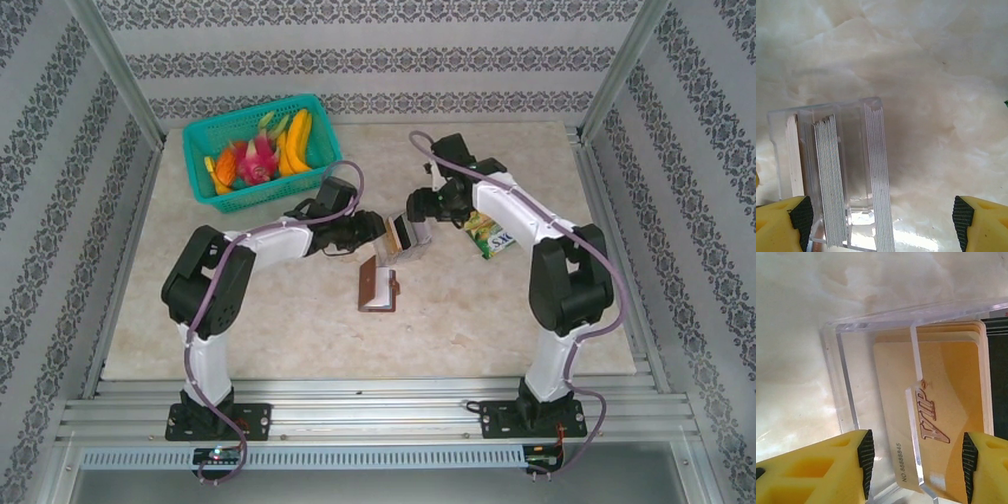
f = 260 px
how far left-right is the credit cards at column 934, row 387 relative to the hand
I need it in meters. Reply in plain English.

Roughly 0.008 m right.

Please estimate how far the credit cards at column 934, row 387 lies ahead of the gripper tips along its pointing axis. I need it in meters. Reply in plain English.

That'd be 0.032 m.

